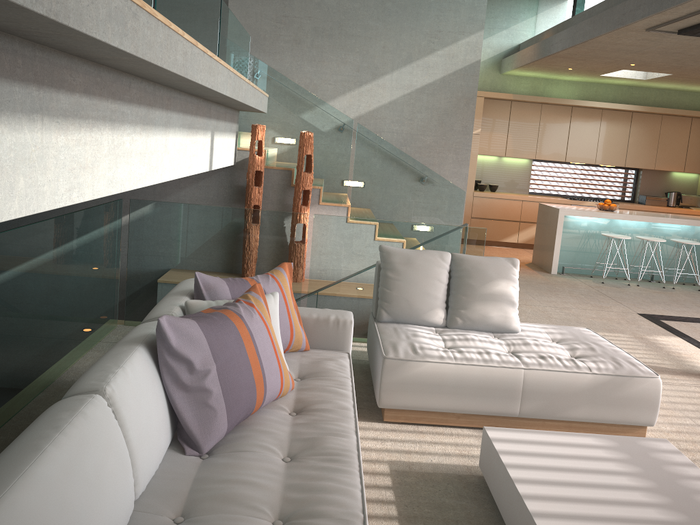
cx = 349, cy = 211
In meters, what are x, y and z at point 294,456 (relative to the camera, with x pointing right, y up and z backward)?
(-0.20, -0.90, -2.21)

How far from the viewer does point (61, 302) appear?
3560 millimetres

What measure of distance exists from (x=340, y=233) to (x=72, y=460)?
3.22 metres

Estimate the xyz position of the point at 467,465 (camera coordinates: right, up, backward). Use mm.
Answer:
(587, -1261, -3006)

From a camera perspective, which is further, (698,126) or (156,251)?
(698,126)

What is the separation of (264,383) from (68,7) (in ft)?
5.06

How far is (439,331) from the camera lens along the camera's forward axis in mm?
3921

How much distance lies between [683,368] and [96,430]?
4.63 m

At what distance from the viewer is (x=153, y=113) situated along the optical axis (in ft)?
11.0

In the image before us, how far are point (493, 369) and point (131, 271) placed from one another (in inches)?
110

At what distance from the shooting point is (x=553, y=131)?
10307 millimetres

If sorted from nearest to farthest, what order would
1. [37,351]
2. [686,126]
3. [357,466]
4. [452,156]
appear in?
[357,466]
[37,351]
[452,156]
[686,126]

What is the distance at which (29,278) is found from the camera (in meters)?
3.15

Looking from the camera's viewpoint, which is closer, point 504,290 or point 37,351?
point 37,351

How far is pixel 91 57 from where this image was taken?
2302mm

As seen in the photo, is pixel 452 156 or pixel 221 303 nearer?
pixel 221 303

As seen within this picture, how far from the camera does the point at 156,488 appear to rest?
1.93 m

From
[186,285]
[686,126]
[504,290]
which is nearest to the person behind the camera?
[186,285]

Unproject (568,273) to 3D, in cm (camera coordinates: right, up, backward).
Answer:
(305, -86, -844)

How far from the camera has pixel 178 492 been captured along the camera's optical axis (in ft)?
6.32

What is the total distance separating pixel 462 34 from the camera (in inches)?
309

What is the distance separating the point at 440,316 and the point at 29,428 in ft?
9.17

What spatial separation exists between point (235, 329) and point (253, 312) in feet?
0.59
